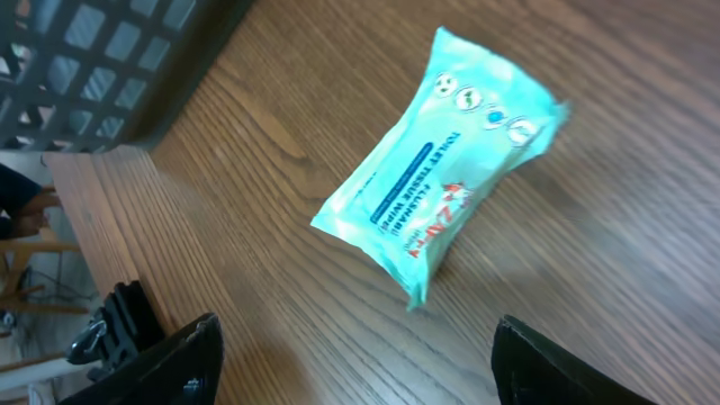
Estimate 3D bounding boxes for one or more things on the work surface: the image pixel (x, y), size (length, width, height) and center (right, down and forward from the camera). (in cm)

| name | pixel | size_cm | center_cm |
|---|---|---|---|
| light blue tissue packet | [475, 116] | [12.4, 7.4, 3.6] | [3.9, -1.7, 19.2] |

